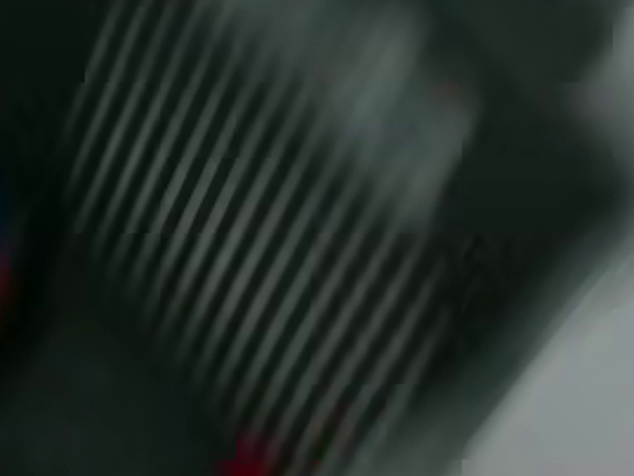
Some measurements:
How far from the camera would you say the surface at (460,248) is? Roughly is fine.
roughly 0.41 m
Checking: how far is the surface at (5,62) from my camera right now? Roughly is fine.
roughly 0.49 m
What's the distance to the surface at (229,465) from the camera position? Roughly is fine.
roughly 0.50 m
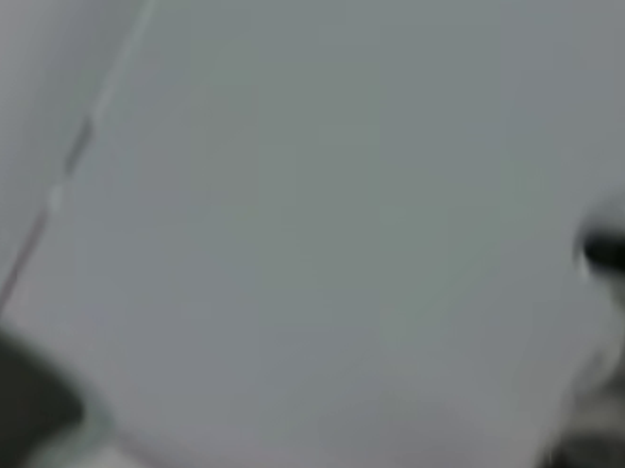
How far from the camera would you say the surface at (153,278) is? Roughly is fine.
roughly 0.85 m
Checking: how far is the surface at (540,40) from my camera right now? Roughly is fine.
roughly 0.81 m
What's the distance to the surface at (101,408) from the camera position? Roughly is fine.
roughly 0.32 m
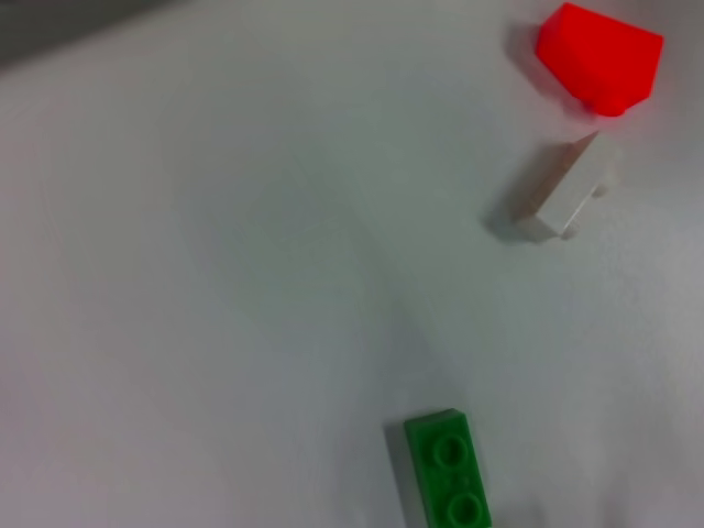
How far from the camera would you say the surface at (151,274) is? Roughly is fine.
roughly 0.18 m
Checking: how far is the surface at (202,254) from my camera right now? Roughly is fine.
roughly 0.19 m
What's the distance to the surface at (17,64) from the camera position? Roughly is fine.
roughly 0.18 m
